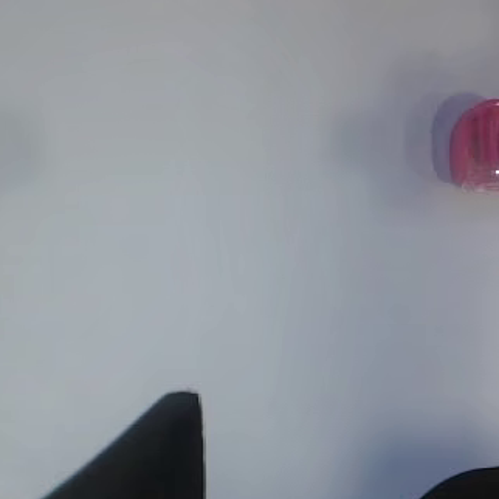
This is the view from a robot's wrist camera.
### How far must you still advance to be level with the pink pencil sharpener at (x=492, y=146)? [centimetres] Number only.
23.6

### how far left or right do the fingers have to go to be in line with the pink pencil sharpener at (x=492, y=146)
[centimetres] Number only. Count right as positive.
5.4

